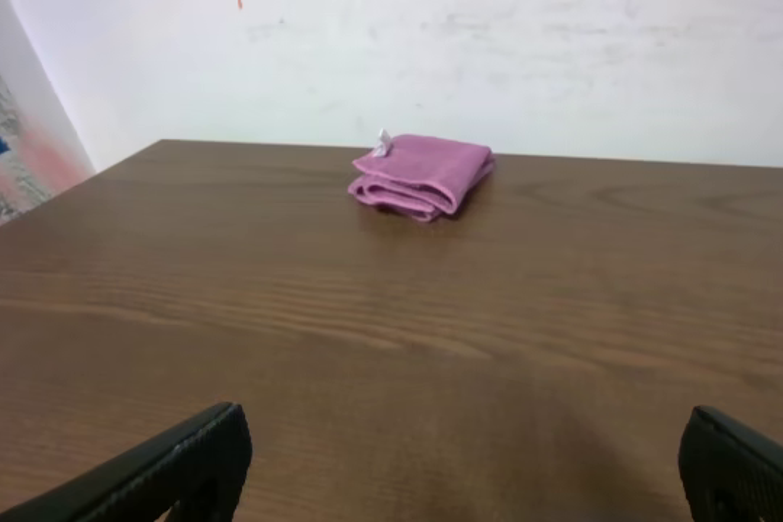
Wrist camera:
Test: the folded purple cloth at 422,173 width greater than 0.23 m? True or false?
false
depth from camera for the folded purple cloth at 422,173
0.464 m
